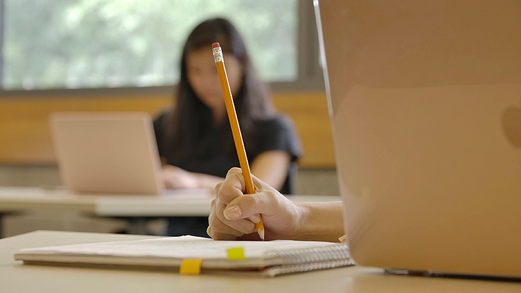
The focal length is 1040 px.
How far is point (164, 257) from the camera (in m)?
0.817
